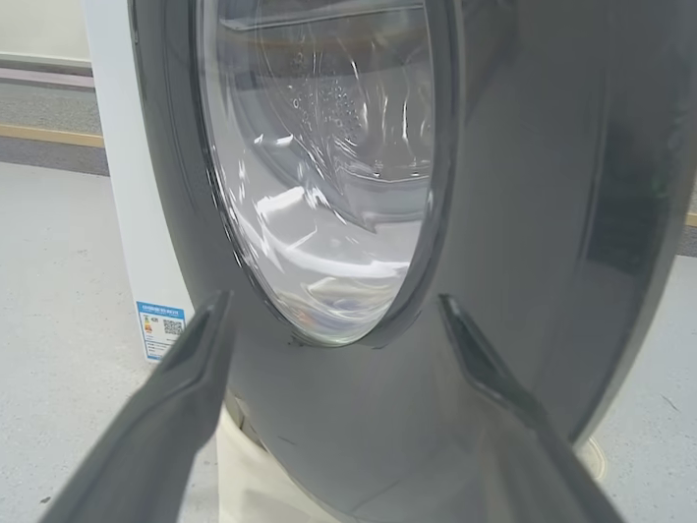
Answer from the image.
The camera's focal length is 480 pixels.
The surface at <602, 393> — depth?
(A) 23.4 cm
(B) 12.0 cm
(B) 12.0 cm
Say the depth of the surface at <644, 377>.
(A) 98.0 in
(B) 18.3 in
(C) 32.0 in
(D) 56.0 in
(C) 32.0 in
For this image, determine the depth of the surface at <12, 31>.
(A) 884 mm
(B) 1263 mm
(B) 1263 mm
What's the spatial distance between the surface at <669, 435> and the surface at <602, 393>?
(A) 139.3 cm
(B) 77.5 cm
(B) 77.5 cm
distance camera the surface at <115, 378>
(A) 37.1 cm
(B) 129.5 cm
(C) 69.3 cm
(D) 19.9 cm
(C) 69.3 cm
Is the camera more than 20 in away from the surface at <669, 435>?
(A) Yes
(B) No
(A) Yes
